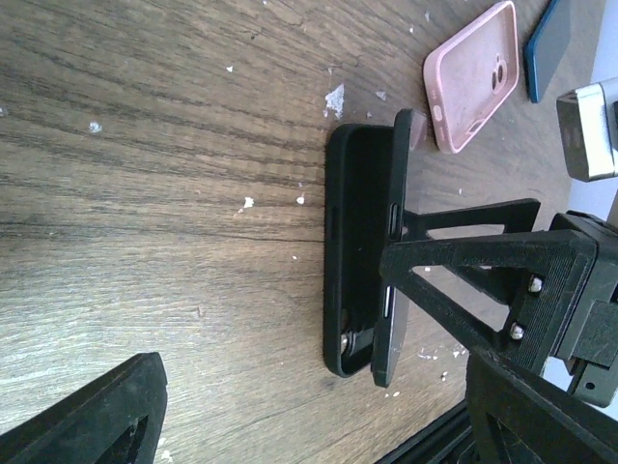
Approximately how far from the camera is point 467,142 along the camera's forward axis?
0.299 metres

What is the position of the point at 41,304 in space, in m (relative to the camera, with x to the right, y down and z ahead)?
(-0.089, 0.023, 0.122)

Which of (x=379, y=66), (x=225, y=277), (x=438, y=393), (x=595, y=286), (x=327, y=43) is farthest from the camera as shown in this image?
(x=438, y=393)

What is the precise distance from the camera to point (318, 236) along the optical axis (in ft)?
0.693

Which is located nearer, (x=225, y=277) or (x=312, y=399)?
(x=225, y=277)

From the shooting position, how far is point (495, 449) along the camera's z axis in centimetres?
8.0

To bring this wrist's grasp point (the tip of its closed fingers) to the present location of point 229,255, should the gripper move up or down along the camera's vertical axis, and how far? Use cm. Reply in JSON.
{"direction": "up", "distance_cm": 2.6}

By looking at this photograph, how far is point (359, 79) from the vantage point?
0.216 meters

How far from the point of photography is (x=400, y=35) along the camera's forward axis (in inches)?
9.30

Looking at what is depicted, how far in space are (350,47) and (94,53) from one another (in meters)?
0.132

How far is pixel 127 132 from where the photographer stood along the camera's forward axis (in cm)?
13.3

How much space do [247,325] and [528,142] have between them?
420 mm

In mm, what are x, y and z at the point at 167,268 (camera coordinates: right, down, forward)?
(-58, 13, 151)

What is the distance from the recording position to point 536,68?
398mm

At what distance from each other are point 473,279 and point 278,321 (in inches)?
4.94

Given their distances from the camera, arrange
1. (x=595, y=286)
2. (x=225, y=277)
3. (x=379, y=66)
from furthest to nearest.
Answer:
1. (x=379, y=66)
2. (x=225, y=277)
3. (x=595, y=286)

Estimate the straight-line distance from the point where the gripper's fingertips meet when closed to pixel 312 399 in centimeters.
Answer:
15.1

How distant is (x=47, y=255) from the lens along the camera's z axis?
12.1 centimetres

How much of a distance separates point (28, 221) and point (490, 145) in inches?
14.56

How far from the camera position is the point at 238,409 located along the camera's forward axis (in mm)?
190

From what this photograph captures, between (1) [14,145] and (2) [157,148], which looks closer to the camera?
(1) [14,145]

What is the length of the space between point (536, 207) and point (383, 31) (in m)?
0.139

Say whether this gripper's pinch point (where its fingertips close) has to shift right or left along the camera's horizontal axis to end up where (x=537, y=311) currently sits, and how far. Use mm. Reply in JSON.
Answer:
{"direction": "right", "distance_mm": 86}

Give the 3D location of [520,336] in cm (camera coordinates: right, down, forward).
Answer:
(8.3, 4.1, 15.0)

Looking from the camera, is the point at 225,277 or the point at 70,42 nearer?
the point at 70,42

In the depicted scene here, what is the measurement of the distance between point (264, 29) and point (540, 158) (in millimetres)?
456

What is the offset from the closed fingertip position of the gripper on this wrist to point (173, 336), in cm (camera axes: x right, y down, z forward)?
(-5.9, 0.8, 6.2)
